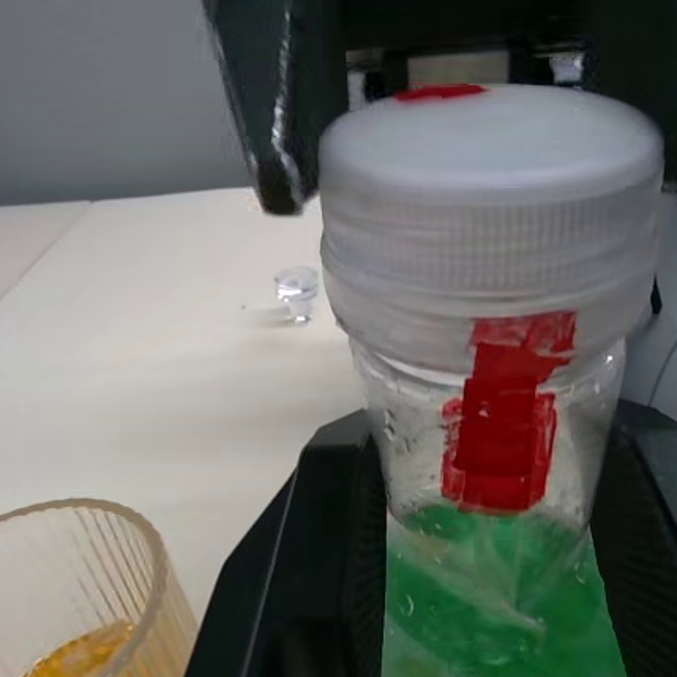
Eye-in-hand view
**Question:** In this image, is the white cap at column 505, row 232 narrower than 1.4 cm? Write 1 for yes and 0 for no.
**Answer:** 0

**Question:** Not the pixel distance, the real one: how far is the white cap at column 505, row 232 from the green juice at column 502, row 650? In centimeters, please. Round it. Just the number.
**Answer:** 6

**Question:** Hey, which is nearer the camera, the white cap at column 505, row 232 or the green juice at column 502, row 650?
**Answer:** white cap

